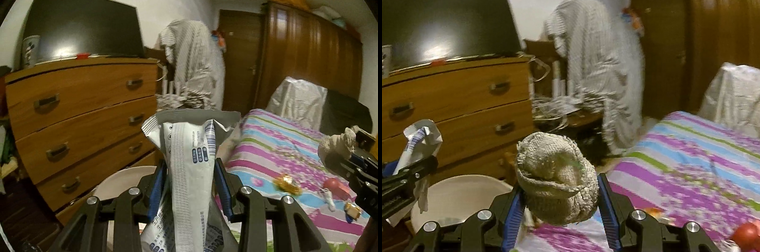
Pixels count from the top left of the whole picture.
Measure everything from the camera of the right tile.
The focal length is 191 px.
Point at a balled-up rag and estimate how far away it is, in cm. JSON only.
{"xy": [557, 184], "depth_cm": 9.8}
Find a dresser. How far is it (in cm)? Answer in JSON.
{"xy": [448, 111], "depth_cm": 64.7}
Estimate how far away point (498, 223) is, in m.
0.07
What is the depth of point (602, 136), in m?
1.31
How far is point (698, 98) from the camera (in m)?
1.62
